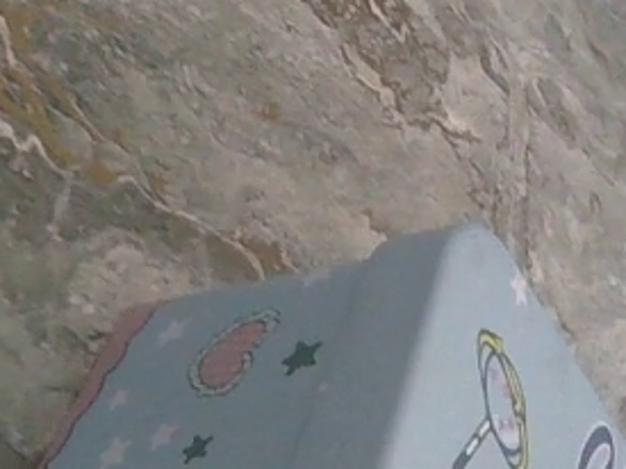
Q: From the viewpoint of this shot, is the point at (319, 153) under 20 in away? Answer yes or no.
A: yes
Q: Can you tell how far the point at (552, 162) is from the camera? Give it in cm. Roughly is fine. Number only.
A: 38
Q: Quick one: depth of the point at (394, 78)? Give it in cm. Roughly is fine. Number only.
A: 29
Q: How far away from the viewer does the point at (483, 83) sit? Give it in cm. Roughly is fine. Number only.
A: 34
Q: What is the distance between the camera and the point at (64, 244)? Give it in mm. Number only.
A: 167
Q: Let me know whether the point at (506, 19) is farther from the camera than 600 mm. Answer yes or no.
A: no
